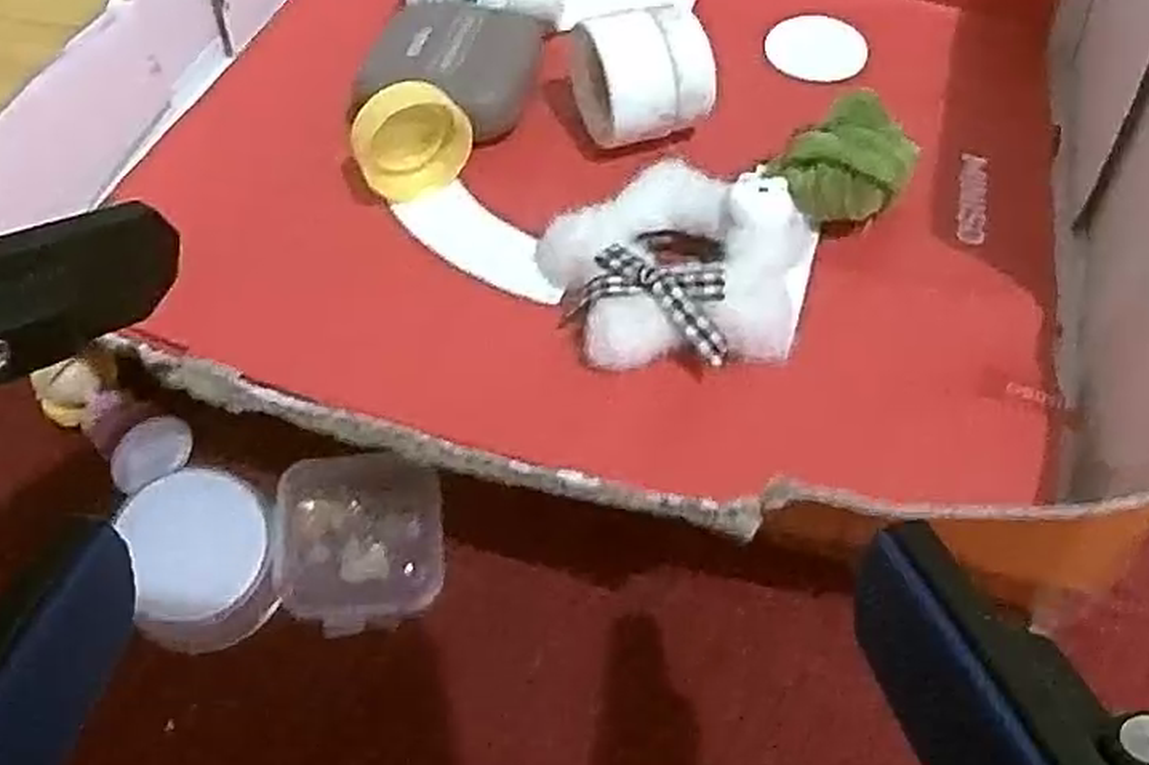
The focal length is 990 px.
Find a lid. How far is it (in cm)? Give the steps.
Pixel: (410, 136)
Edge pixels: (354, 158), (467, 118)
Span in the image = sqrt((467 - 354)**2 + (158 - 118)**2) = 120 px
Real span ~ 3.2 cm
Distance = focal length * real span / span in the image = 990 * 3.2 / 120 = 26.4 cm
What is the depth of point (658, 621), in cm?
18.5
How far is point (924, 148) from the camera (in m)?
0.259
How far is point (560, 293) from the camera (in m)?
0.236
